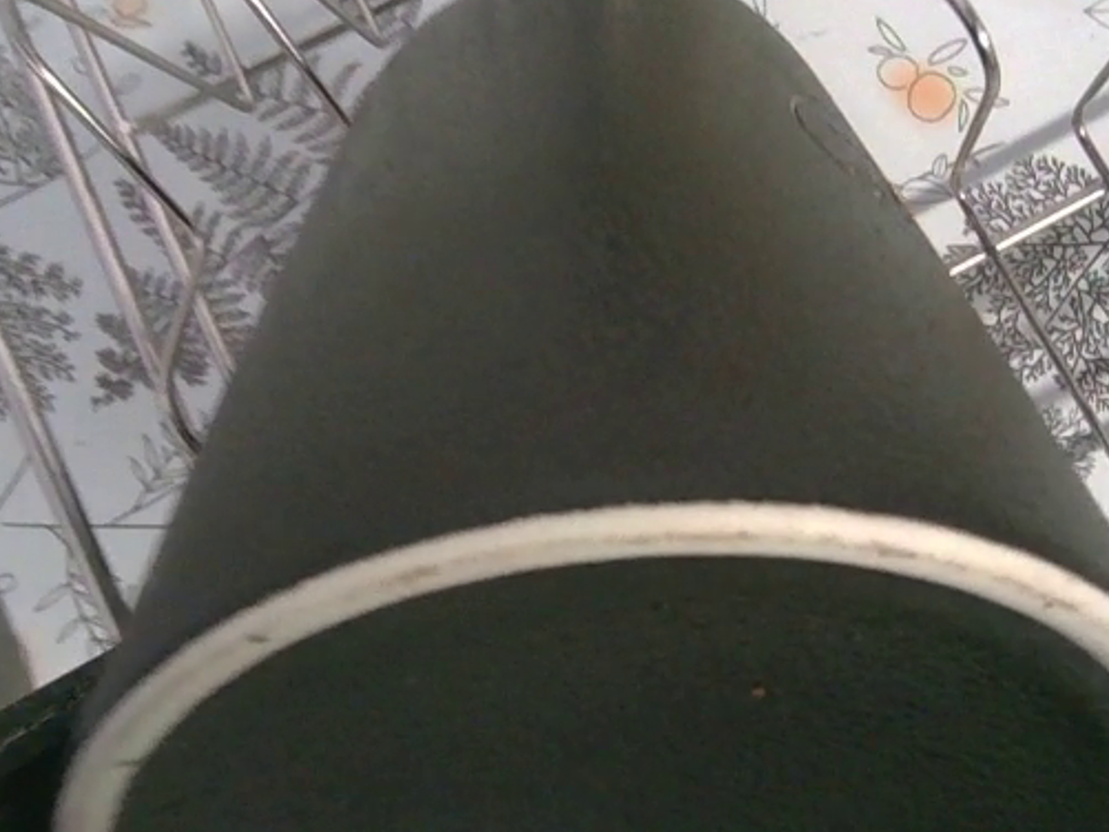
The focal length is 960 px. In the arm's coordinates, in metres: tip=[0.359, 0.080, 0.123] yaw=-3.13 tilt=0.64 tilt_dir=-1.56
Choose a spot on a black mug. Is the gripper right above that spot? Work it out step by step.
Black mug: pixel (651, 591)
Where the gripper would land: (651, 686)
Error right in the image ≈ 0.001 m
Error up in the image ≈ 0.011 m
Image right, in the arm's axes = (cos(yaw), sin(yaw)) = (cos(-3.13), sin(-3.13)) = (-1.000, -0.012)
Image up, in the arm's axes = (-sin(yaw), cos(yaw)) = (0.012, -1.000)
Move = error right × image right + error up × image up = 0.001 × (-1.000, -0.012) + 0.011 × (0.012, -1.000) = (-0.001, -0.011) m
New position = tip + move = (0.359, 0.080) + (-0.001, -0.011) = (0.358, 0.069) m
Length of the move = √((-0.001)² + (-0.011)²) = 0.011 m
Lined up (within 0.02 m)? 0.011 < 0.02, so yes
